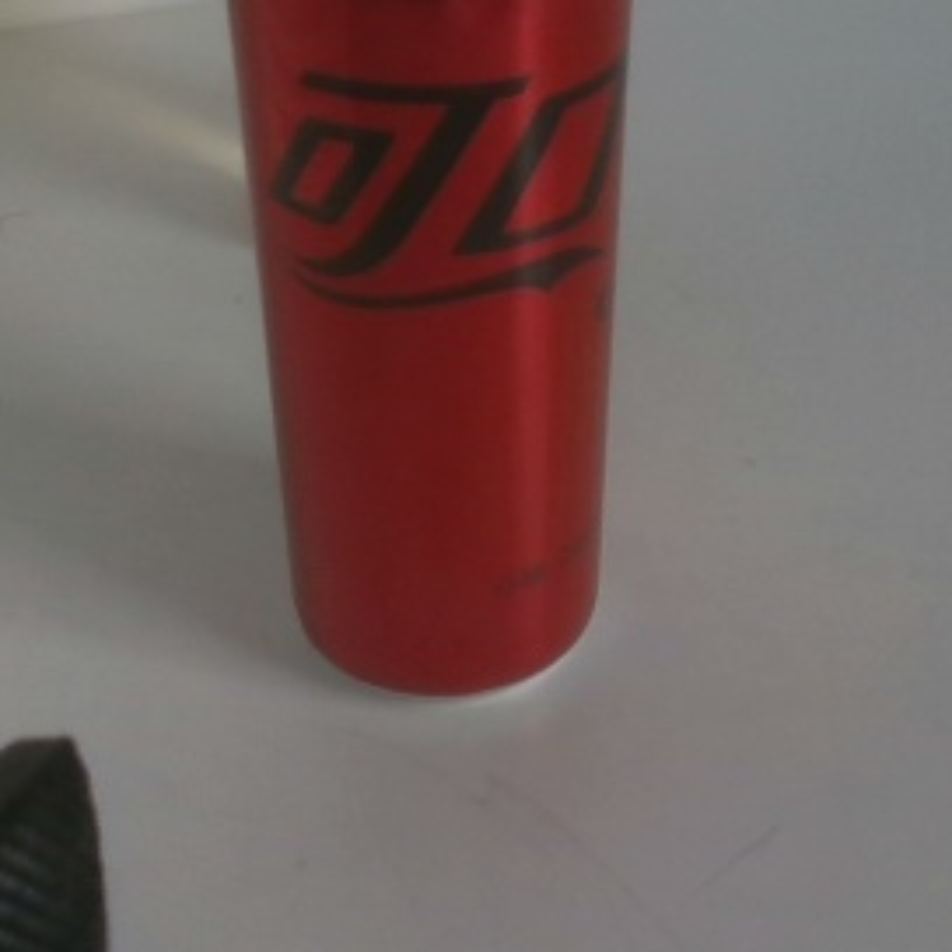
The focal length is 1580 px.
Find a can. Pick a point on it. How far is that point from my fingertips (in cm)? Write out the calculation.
Where the fingertips would meet: at (584, 844), depth ≈ 11.9 cm
Can: at (432, 239), depth ≈ 21.6 cm
Ahead = object depth − fingertip depth = 21.6 − 11.9 = 9.7 cm
Right of the fingertips ≈ -1.7 cm
Down from the fingertips ≈ -5.7 cm
Total distance = √(ahead² + right² + down²) = √(9.7² + (-1.7)² + (-5.7)²) = 11.4 cm
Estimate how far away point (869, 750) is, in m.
0.270
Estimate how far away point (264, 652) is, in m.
0.287
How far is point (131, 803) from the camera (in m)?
0.257
